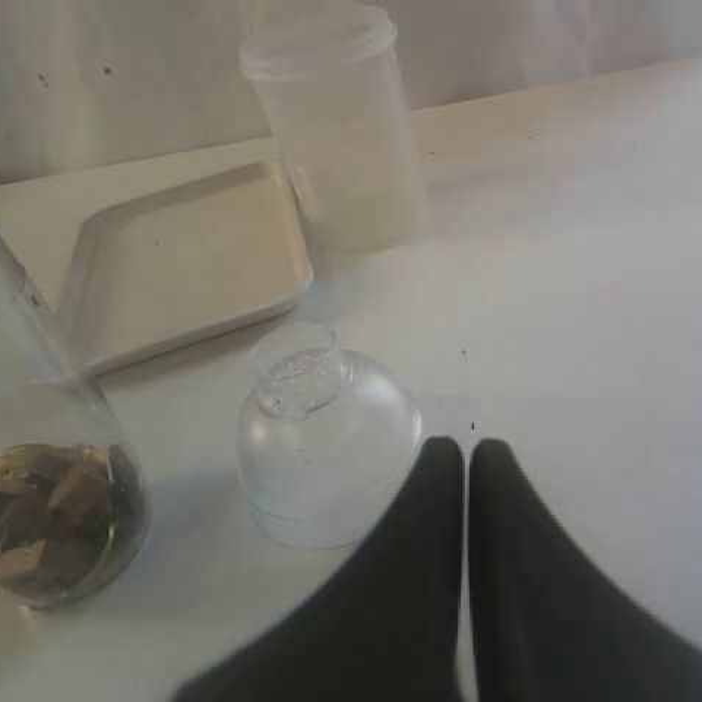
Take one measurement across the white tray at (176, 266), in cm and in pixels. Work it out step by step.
True size ≈ 17.9 cm
Edges: (59, 305), (299, 225)
Apparent size = √((299 − 59)² + (305 − 225)²) = 253 px
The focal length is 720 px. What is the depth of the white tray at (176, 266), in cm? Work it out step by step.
Depth = focal length × true size / apparent size = 720 × 17.9 / 253 = 50.9 cm
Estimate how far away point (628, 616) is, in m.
0.071
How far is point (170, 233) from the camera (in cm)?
59.2
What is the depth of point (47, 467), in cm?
29.6
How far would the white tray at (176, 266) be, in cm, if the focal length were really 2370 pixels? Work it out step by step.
Depth = focal length × true size / apparent size = 2370 × 17.9 / 253 = 167.7 cm
